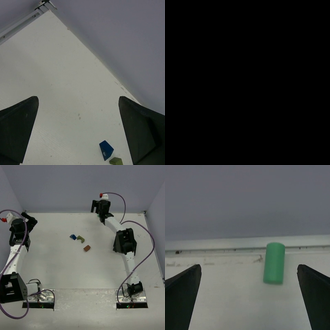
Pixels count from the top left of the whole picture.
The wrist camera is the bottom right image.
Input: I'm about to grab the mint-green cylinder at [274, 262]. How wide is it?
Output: Around 3.0 centimeters
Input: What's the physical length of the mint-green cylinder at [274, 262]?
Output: Around 6.8 centimeters
